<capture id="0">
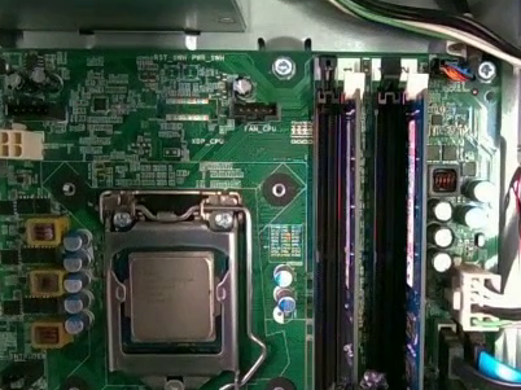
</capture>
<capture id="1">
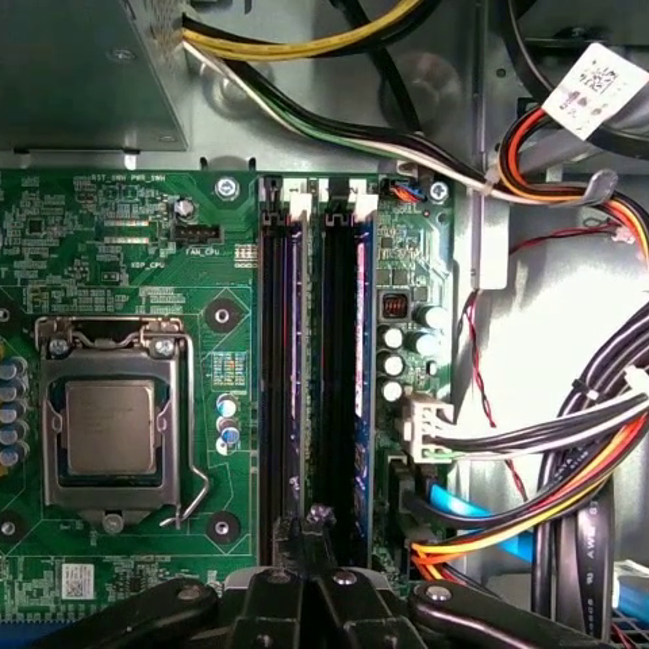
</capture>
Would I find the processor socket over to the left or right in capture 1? Left.
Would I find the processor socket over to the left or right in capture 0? Left.
